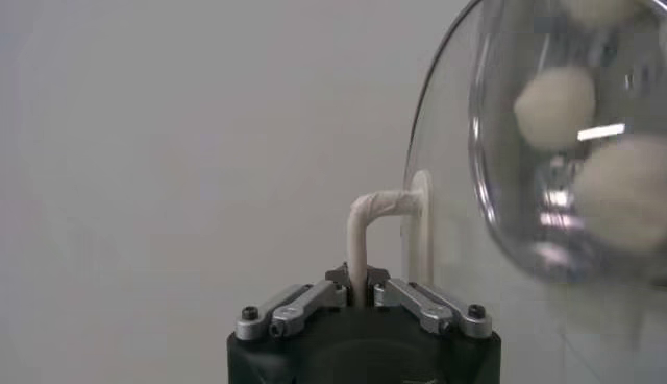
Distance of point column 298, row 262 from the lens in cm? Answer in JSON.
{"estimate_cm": 52.4}

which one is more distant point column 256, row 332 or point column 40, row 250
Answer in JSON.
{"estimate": "point column 40, row 250"}

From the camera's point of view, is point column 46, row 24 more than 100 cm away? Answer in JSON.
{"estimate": false}

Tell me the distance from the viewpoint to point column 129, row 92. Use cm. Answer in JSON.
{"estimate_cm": 52.6}

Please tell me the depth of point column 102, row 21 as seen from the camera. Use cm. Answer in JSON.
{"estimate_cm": 53.0}

